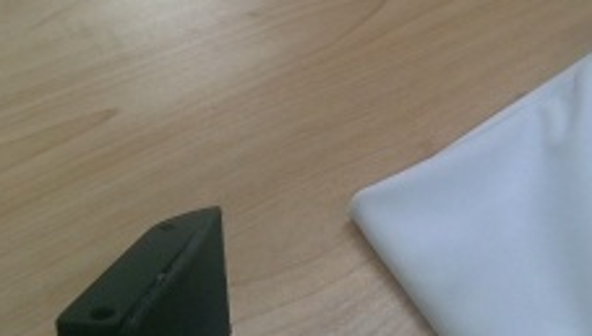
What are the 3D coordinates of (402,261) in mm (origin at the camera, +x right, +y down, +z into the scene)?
(28, 25, 145)

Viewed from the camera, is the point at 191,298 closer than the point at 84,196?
Yes

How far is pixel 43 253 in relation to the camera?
152mm

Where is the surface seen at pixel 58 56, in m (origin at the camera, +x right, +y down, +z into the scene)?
(-0.073, -0.035, 0.192)

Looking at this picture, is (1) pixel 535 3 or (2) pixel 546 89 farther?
(1) pixel 535 3

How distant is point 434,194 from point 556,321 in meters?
0.047

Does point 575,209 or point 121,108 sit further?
point 121,108

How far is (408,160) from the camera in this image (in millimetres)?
164

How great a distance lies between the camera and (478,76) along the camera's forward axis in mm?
181

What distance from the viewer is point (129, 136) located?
0.565 ft

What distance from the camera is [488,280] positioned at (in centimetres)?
14.0

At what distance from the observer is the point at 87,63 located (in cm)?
19.0

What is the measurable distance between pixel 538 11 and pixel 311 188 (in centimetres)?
11.2

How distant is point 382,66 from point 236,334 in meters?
0.098

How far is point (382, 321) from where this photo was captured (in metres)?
0.136

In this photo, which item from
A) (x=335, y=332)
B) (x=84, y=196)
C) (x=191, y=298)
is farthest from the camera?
(x=84, y=196)

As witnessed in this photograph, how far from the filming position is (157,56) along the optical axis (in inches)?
7.51

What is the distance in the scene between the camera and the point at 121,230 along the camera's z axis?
15.5cm

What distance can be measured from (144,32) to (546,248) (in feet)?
0.470

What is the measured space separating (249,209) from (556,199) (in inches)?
3.42

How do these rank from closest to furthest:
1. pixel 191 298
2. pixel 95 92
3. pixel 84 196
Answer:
pixel 191 298 < pixel 84 196 < pixel 95 92

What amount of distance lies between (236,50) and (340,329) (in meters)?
0.100

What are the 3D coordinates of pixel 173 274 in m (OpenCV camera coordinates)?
(-0.017, 0.015, 0.080)
